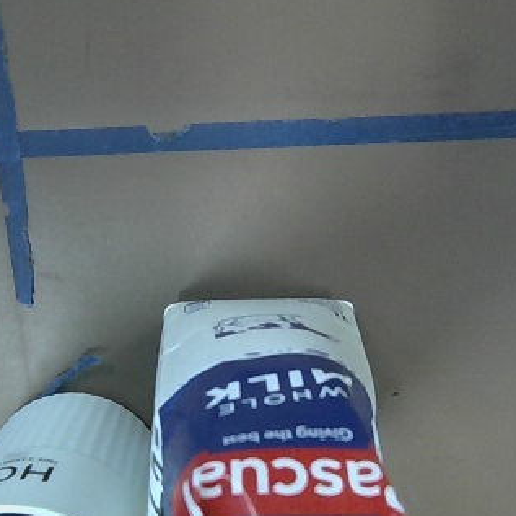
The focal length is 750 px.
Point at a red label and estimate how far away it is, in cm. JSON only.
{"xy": [305, 481], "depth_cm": 15.3}
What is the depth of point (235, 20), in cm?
27.2
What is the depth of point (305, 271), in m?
0.31
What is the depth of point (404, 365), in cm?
32.0
